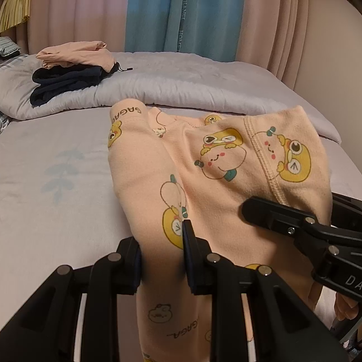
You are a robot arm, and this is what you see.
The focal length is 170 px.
Pixel 145,211 appears at a camera distance of 9.0 cm.
Given the peach cartoon-print pants seen at 221,172 and pixel 108,213, the farther one from the lens is pixel 108,213.
The camera sees pixel 84,171 at a depth of 26.7 cm.
The estimated depth of the bed seen at 25,194 from the camera is 20.8 cm.
Going straight from the bed seen at 25,194 to pixel 18,170 covers 8.5 cm.
